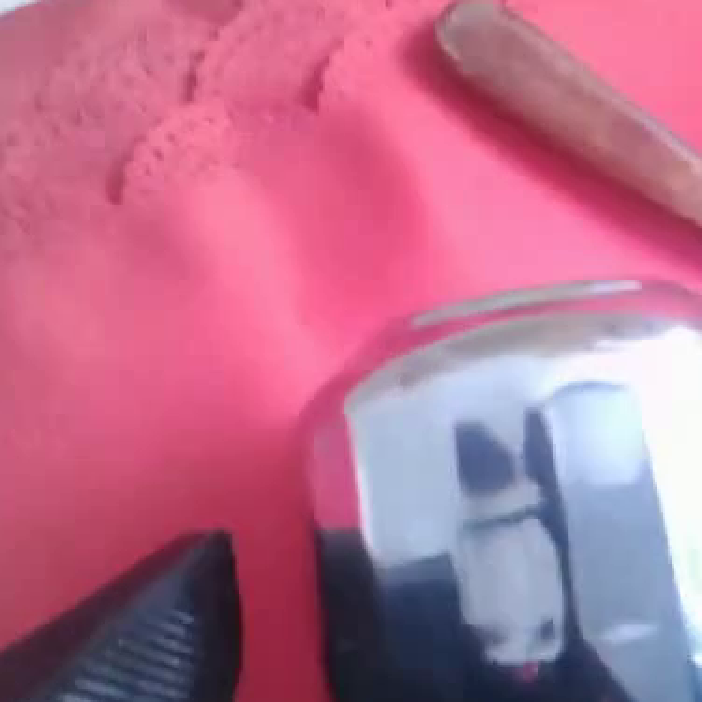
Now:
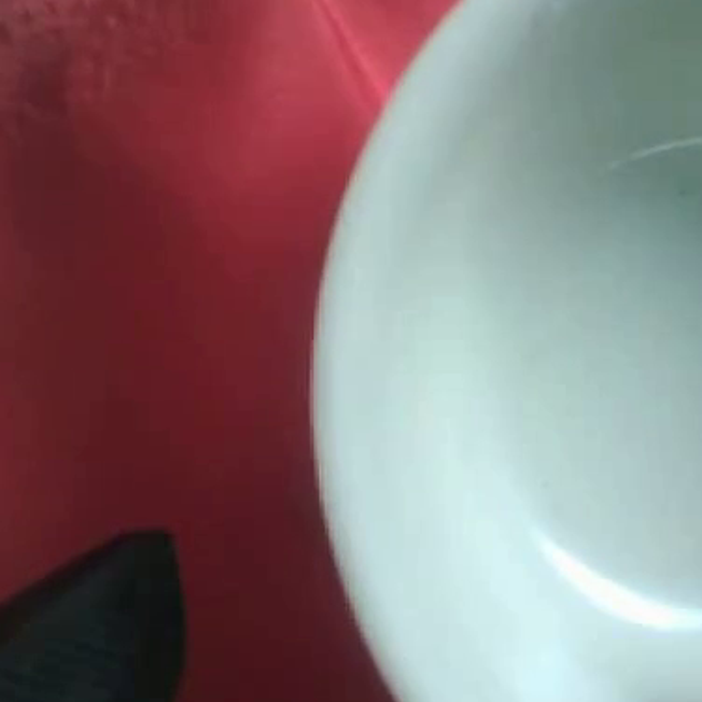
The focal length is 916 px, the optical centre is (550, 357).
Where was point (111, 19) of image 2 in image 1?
out of view
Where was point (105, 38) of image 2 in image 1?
out of view
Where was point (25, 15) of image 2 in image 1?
out of view
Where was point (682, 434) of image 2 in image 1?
out of view
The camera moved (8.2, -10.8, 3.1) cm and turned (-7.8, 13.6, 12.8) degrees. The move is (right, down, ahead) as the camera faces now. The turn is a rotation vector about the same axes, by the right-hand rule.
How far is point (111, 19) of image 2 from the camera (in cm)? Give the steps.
Match in image 1: out of view, so can't triangulate
Estimated depth ≈ 12.7 cm
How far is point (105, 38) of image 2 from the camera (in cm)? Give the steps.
Match in image 1: out of view, so can't triangulate
Estimated depth ≈ 12.6 cm
